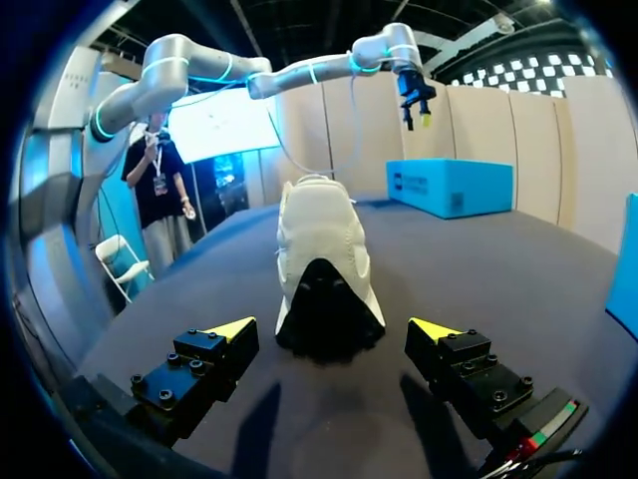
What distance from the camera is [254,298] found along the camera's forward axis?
0.760 feet

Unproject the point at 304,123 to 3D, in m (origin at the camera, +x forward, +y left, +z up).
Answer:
(1.740, 0.271, 1.160)

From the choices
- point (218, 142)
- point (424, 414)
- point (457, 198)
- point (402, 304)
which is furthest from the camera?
point (218, 142)

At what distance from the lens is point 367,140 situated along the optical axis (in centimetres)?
173.6

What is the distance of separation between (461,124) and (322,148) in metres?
1.561

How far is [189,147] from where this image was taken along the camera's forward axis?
1.348 meters

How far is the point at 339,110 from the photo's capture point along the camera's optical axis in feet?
5.449

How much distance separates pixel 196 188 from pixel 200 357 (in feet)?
6.559

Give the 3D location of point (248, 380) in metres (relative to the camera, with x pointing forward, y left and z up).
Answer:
(0.124, 0.063, -0.101)

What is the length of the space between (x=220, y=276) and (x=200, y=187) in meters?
1.845

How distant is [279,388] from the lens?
0.119 m

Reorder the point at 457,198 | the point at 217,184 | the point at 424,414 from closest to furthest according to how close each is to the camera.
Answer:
1. the point at 424,414
2. the point at 457,198
3. the point at 217,184

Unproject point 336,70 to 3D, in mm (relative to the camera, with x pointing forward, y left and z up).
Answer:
(526, -11, 590)

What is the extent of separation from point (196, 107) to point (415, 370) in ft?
6.963

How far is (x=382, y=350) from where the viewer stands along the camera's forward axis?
0.145 meters

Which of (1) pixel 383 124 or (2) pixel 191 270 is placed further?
(1) pixel 383 124

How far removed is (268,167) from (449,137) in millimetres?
1938

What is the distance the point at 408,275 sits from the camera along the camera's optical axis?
0.243m

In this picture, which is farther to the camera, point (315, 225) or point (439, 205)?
point (439, 205)

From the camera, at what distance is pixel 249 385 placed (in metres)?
0.120

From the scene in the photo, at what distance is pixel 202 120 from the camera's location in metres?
1.325

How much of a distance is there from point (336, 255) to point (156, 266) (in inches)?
61.13
